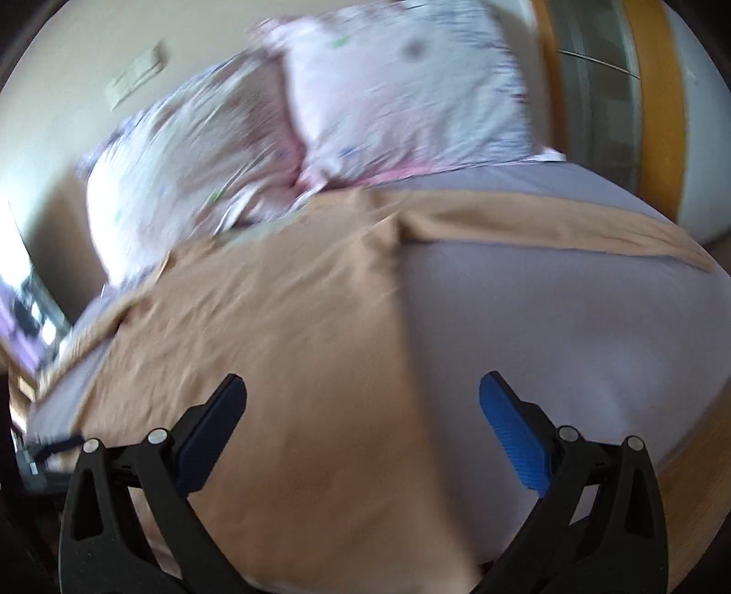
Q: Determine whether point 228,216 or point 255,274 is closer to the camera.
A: point 255,274
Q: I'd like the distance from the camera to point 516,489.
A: 9.0 centimeters
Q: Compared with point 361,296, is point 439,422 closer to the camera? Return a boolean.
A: true
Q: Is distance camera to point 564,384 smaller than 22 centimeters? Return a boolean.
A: true
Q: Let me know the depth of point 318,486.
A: 11.4 centimeters
